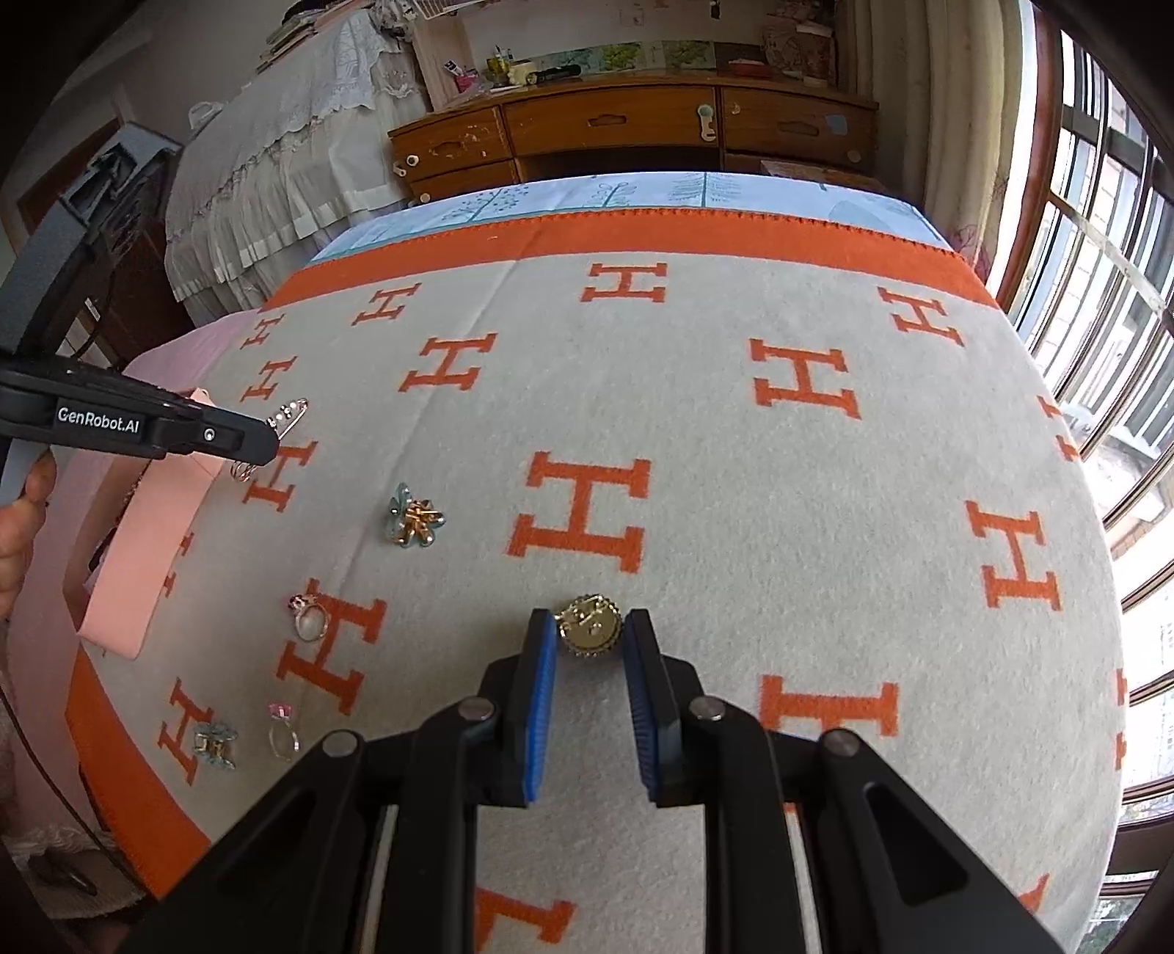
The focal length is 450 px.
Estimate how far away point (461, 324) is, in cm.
23.7
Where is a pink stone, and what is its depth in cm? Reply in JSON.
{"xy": [309, 617], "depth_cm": 15.3}
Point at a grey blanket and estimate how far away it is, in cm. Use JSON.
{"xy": [734, 456], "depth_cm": 15.9}
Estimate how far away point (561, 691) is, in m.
0.13
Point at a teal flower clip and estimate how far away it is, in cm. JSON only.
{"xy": [415, 518], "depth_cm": 15.9}
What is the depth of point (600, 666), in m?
0.13
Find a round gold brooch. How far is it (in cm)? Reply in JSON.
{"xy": [589, 624], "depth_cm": 12.8}
